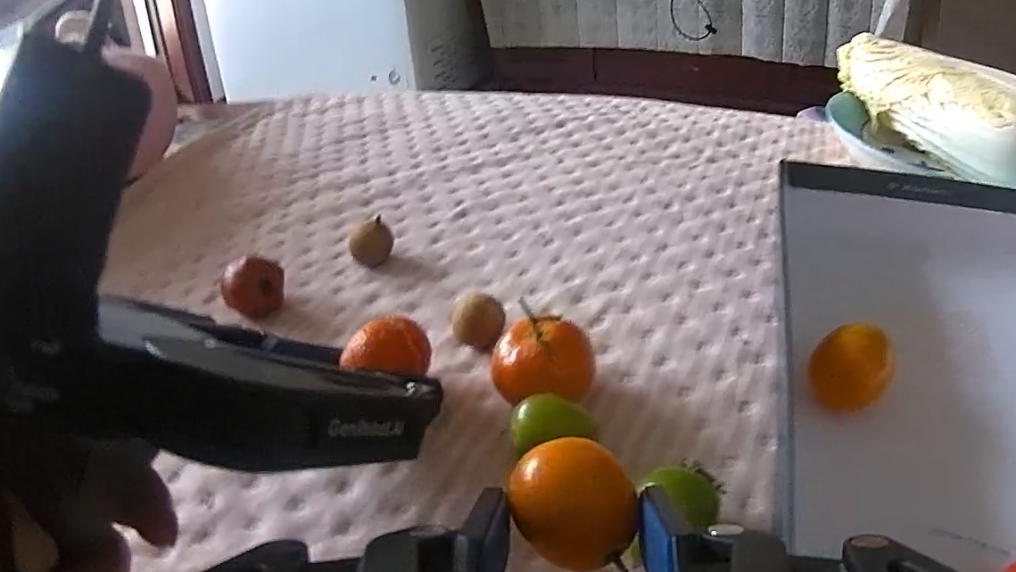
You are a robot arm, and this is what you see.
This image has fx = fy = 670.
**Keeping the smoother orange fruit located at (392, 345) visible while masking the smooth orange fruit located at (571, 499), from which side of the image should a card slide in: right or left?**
Right.

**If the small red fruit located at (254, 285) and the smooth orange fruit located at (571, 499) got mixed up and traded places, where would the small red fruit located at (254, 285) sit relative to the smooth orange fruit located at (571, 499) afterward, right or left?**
Right.

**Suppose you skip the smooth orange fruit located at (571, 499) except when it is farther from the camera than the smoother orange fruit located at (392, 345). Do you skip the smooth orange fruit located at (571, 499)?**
Yes.

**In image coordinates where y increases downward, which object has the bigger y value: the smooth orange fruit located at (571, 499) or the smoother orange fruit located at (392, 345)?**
The smooth orange fruit.

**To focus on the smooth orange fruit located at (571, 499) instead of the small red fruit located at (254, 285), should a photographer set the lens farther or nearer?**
Nearer.

